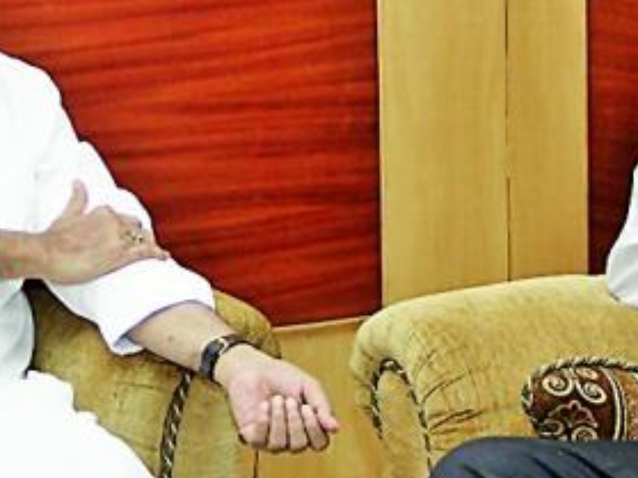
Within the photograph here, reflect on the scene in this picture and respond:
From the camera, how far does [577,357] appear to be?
3.60 m

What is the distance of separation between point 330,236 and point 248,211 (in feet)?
0.55

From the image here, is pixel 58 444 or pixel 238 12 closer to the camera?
pixel 58 444

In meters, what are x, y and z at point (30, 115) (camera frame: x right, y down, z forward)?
(-0.38, -0.16, 3.98)

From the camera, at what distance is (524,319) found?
3686 mm

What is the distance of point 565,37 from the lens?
4.95 m

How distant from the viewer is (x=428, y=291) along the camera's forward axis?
502 centimetres

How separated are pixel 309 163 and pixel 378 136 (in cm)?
14

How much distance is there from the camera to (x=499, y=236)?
5095 millimetres

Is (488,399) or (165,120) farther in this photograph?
(165,120)

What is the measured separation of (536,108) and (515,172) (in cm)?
12

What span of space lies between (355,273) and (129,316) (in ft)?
4.26

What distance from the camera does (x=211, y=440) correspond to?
373 centimetres

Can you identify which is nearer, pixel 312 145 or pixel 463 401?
pixel 463 401

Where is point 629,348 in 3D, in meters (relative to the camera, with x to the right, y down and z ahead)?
(0.39, 0.14, 3.70)

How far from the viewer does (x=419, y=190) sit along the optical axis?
5.01 metres

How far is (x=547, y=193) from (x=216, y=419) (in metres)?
1.43

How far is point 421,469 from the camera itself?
364 cm

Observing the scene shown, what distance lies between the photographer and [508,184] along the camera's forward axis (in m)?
5.09

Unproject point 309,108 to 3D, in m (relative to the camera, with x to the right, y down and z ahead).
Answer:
(-0.01, -0.21, 4.89)

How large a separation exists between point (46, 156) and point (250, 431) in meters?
0.61
